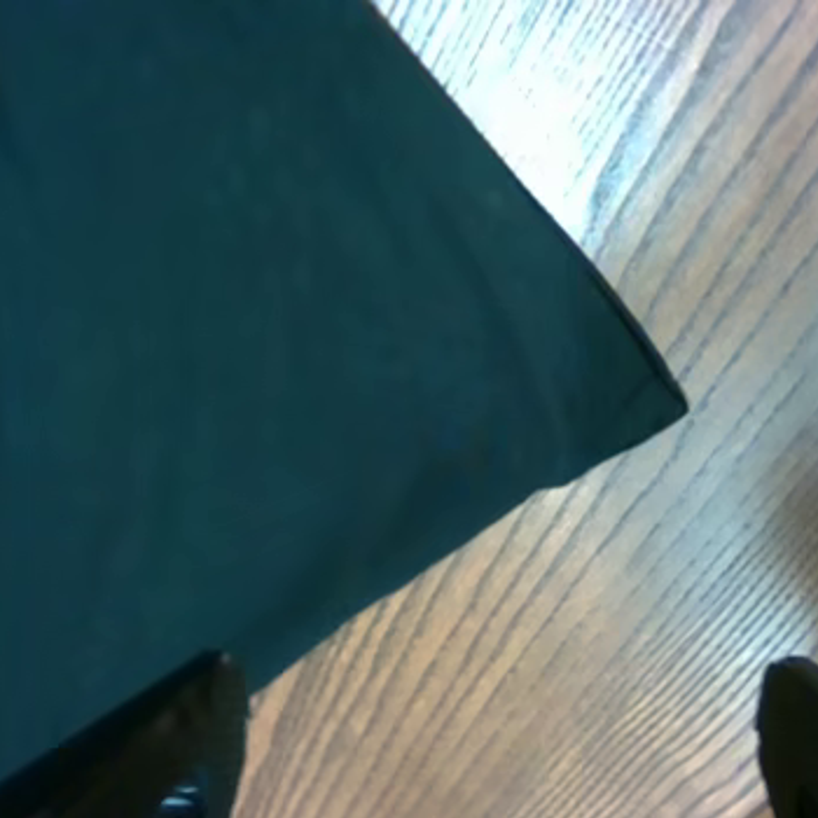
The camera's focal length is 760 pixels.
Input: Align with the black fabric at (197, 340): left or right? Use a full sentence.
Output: Compared with the jaws, the black fabric at (197, 340) is off to the left.
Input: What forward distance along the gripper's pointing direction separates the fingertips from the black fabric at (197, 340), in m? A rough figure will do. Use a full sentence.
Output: Counting only the direction the gripper points, the black fabric at (197, 340) is ahead of the jaw tips by 0.18 m.
